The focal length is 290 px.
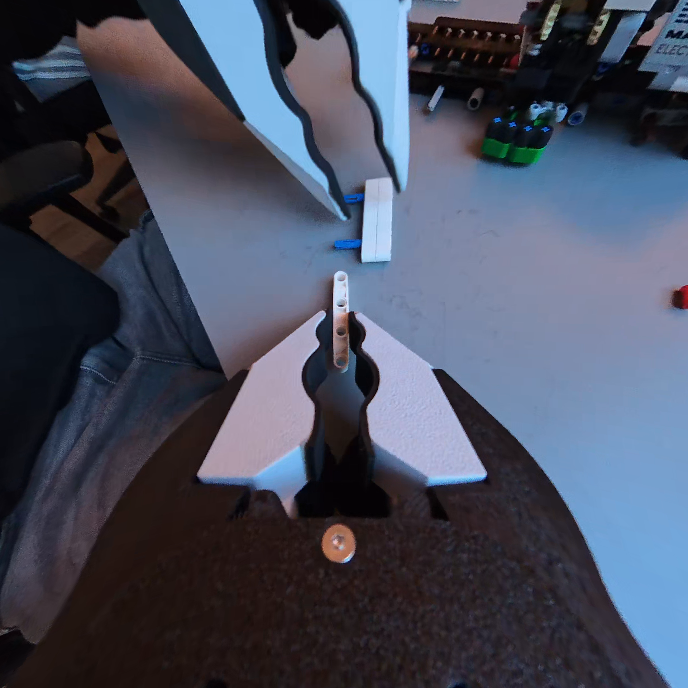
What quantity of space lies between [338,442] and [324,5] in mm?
176

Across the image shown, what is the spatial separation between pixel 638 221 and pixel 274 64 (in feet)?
0.606

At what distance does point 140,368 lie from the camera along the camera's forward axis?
1.020 feet

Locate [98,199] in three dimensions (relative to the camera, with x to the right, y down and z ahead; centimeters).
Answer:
(-106.6, -62.6, 125.3)

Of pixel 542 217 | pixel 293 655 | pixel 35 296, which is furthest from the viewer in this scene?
pixel 35 296

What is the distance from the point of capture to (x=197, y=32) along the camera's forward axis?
0.362 feet

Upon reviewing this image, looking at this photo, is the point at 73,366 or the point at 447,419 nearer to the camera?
the point at 447,419

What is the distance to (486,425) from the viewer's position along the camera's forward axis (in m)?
0.076

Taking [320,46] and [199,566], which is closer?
[199,566]

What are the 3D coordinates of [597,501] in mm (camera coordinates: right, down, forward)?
(101, 63, 114)

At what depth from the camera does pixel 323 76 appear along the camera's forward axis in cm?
21.7

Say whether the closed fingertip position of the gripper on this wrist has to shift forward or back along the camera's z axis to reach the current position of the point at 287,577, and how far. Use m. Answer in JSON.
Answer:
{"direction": "back", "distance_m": 0.107}

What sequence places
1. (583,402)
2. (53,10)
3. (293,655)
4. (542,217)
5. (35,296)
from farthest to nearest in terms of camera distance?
(35,296) > (53,10) > (542,217) > (583,402) > (293,655)

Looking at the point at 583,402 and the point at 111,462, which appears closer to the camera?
the point at 583,402

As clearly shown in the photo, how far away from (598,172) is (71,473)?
446 millimetres

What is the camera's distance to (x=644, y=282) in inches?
5.28

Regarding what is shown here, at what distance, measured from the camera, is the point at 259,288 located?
0.175m

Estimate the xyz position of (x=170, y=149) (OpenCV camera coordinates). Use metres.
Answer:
(-0.137, -0.153, 0.227)

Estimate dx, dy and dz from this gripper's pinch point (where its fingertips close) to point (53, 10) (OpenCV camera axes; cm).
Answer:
(-21.5, -23.2, 6.2)

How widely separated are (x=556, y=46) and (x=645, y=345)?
143 mm

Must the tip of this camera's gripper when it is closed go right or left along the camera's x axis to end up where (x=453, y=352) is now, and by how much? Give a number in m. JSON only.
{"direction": "right", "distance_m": 0.055}

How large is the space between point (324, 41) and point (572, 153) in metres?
0.208

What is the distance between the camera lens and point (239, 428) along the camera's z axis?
0.246ft

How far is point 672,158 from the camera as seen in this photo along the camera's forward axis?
148 millimetres

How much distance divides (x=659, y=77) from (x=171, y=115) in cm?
31.2

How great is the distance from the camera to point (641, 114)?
15.5cm

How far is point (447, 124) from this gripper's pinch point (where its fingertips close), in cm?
14.4
